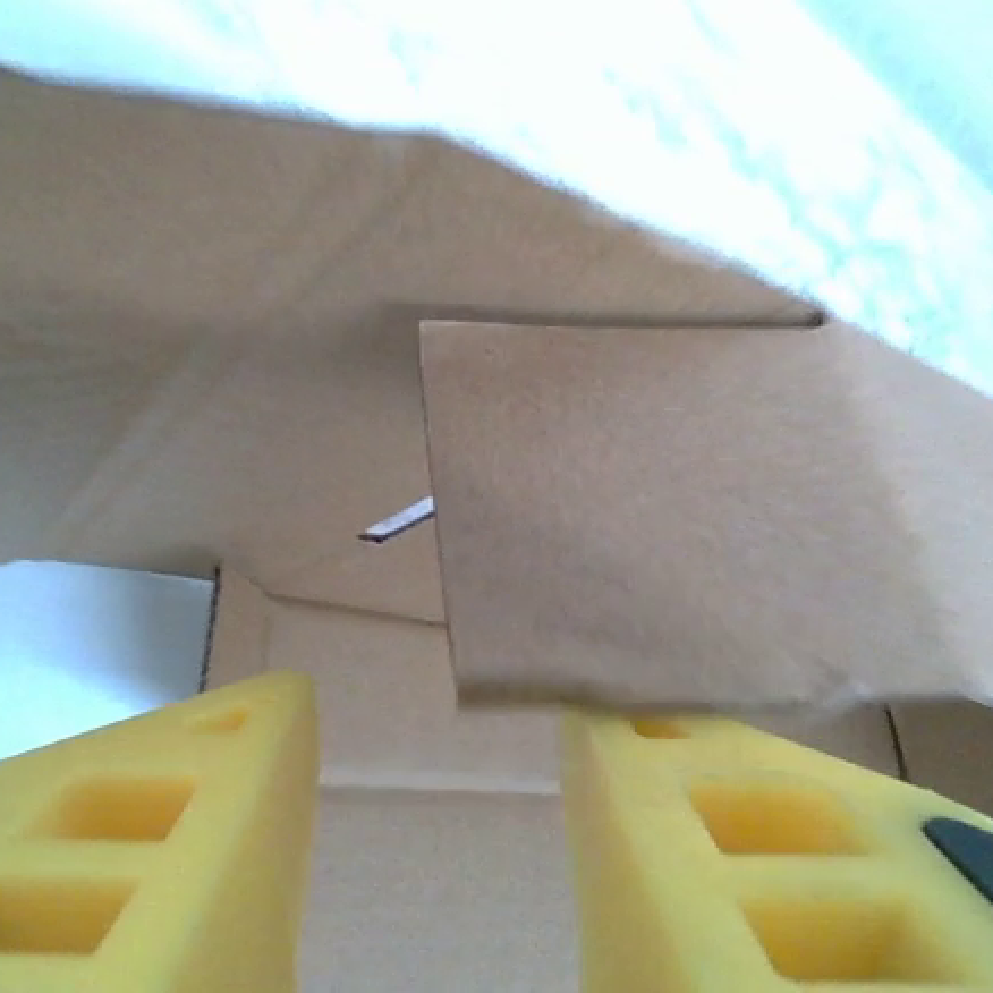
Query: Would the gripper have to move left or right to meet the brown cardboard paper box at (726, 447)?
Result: right
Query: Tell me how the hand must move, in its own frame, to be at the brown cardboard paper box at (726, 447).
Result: 0.031 m right / 0.024 m up / 0.018 m forward
